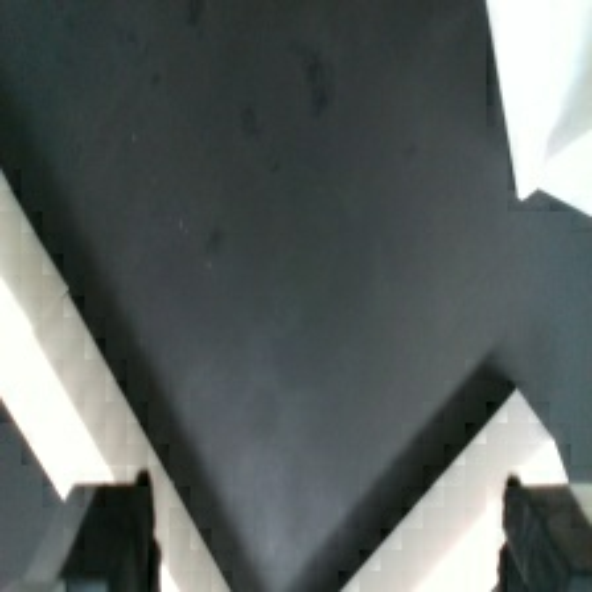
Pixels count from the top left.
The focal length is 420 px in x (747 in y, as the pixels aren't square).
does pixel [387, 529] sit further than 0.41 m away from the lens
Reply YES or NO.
NO.

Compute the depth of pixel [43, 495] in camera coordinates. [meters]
0.204

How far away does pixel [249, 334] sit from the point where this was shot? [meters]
0.196

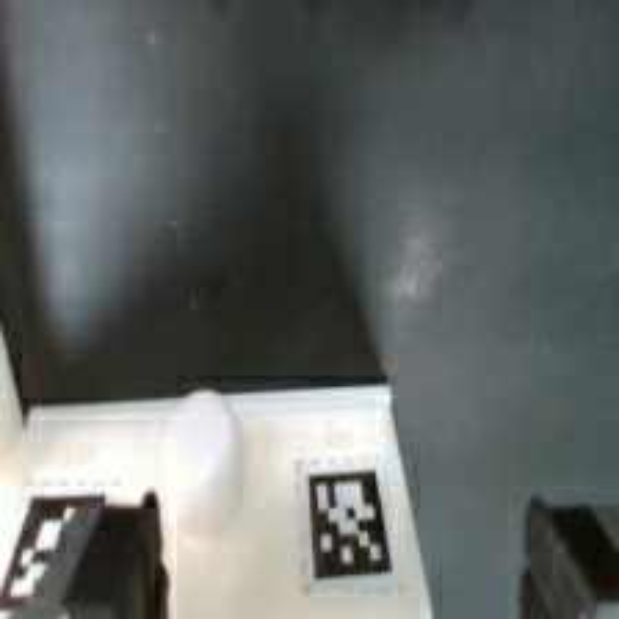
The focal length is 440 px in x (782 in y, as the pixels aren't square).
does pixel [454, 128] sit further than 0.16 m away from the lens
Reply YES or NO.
NO.

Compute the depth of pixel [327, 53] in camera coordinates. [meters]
0.110

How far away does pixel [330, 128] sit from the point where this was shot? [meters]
0.116

